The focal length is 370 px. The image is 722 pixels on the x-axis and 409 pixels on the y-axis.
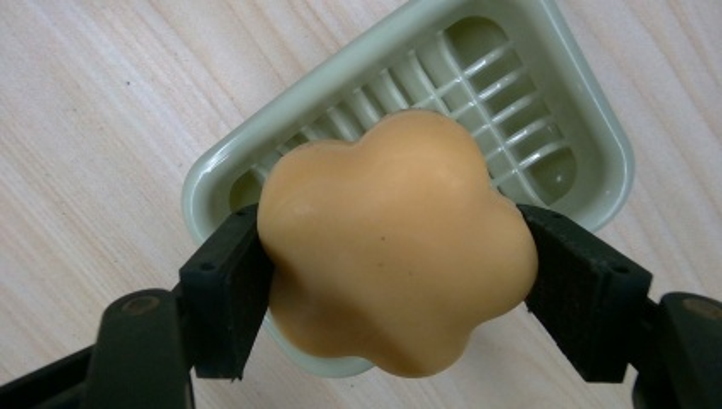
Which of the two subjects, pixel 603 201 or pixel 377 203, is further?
pixel 603 201

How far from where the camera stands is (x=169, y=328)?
60 millimetres

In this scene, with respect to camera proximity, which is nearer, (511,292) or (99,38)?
(511,292)

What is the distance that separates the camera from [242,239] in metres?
0.078

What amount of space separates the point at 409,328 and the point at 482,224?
0.026 metres

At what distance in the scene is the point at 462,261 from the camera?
0.073 metres

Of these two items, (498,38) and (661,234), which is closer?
(498,38)

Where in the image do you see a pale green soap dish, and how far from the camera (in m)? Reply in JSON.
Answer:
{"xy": [545, 94], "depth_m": 0.112}

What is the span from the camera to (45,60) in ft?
0.434

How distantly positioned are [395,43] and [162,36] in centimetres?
8.6

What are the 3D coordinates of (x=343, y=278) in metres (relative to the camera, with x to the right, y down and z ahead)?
(-0.004, 0.015, 0.076)

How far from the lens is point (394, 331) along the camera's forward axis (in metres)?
0.078

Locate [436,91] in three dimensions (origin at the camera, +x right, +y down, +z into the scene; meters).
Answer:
(0.025, -0.036, 0.119)

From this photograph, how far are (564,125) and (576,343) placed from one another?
0.221ft

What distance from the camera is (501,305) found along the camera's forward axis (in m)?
0.077

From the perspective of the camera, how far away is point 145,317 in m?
0.062

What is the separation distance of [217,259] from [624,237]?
0.488 ft

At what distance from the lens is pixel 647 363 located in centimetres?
6.5

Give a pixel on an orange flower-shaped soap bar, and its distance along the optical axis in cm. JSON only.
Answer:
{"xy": [395, 244], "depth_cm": 7.2}
